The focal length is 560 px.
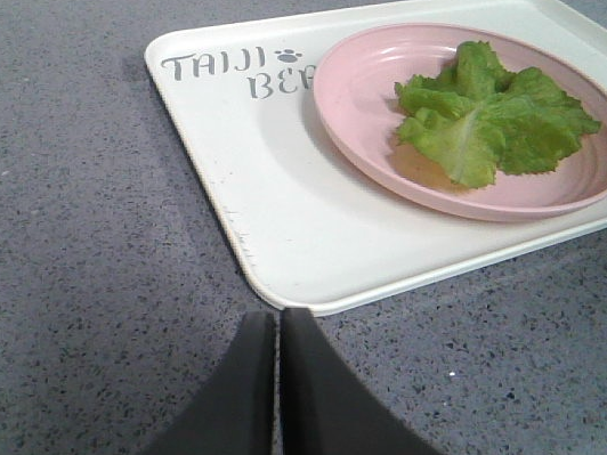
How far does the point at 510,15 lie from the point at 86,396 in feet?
1.575

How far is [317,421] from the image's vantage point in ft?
0.254

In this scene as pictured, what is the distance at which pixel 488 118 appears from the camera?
14.08 inches

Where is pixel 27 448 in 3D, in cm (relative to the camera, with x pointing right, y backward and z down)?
(-10.6, -21.7, 8.5)

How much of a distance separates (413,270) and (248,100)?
0.172 meters

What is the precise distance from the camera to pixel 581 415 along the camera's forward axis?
0.254m

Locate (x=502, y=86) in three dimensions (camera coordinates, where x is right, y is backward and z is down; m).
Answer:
(0.139, -0.400, -0.099)

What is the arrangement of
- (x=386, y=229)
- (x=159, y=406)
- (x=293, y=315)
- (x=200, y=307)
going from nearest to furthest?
(x=293, y=315), (x=159, y=406), (x=200, y=307), (x=386, y=229)

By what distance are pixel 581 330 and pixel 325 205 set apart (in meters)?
0.141

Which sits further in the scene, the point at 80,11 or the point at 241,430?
the point at 80,11

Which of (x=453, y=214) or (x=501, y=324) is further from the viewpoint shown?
(x=453, y=214)

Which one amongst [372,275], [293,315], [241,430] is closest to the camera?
[241,430]

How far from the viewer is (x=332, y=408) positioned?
80 millimetres

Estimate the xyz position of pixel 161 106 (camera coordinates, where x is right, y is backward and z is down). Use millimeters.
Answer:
(-96, -375, -82)

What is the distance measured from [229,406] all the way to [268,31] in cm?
41.5

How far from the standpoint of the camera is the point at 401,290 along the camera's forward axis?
283mm

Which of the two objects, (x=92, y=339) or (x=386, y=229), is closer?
(x=92, y=339)

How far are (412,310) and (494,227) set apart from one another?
77 millimetres

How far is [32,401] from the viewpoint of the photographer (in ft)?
0.751

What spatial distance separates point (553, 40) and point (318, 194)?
0.305 metres

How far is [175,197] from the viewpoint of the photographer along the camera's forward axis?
318 mm

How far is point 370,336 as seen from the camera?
10.55 inches

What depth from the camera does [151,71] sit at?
0.385m
